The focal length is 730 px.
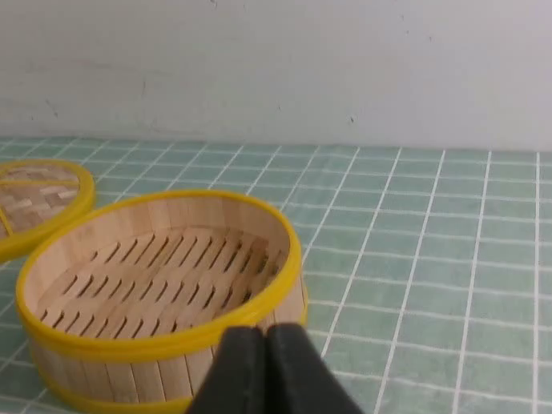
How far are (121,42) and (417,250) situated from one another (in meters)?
0.48

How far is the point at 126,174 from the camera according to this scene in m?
0.91

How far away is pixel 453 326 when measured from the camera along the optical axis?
0.58m

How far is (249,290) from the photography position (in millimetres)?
581

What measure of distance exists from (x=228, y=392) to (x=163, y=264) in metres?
0.55

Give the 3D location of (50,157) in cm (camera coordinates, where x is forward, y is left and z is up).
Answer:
(98.8, 31.1, 6.9)

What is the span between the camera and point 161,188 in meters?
0.86

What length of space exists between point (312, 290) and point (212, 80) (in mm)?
377

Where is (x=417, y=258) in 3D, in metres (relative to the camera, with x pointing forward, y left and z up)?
(0.672, -0.129, -0.047)

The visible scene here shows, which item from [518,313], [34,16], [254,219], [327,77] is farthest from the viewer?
[34,16]

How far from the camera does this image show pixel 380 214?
2.456 ft

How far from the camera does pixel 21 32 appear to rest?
0.96 meters

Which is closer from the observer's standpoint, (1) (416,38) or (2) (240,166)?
(1) (416,38)

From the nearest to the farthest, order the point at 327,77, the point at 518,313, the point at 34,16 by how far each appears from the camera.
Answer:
the point at 518,313 < the point at 327,77 < the point at 34,16

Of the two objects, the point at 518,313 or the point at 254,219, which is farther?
the point at 254,219

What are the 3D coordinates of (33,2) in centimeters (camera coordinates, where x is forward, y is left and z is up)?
(92.9, 31.7, 26.7)

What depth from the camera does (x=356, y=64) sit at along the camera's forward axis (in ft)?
2.79

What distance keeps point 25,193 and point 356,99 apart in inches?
15.69

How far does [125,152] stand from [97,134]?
77 mm

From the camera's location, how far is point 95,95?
0.98m

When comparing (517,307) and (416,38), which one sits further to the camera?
(416,38)

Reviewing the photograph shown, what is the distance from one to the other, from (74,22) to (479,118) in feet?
1.70

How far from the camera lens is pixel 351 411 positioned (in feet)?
0.29
